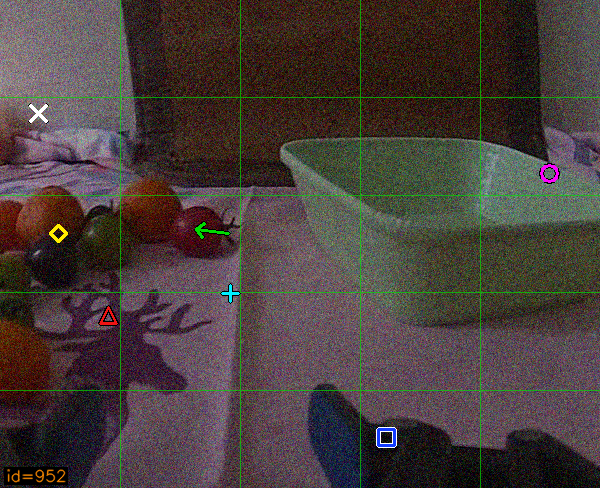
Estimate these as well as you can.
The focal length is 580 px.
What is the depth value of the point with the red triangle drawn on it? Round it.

26 cm

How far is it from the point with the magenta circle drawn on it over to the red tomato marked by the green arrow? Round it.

23 cm

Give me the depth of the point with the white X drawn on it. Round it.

54 cm

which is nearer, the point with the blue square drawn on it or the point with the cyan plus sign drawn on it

the point with the blue square drawn on it

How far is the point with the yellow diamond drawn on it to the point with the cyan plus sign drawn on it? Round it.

9 cm

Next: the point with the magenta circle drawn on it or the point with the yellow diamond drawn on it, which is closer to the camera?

the point with the yellow diamond drawn on it

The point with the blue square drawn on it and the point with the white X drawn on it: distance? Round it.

55 cm

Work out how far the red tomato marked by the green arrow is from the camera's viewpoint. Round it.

32 cm

